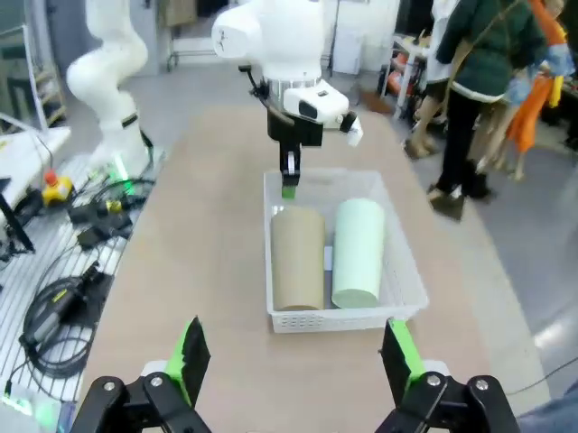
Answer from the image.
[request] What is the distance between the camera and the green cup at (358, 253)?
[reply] 0.447 metres
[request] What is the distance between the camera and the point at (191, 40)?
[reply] 3.318 metres
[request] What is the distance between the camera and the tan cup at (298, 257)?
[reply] 0.439 metres
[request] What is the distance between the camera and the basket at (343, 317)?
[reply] 0.397 metres
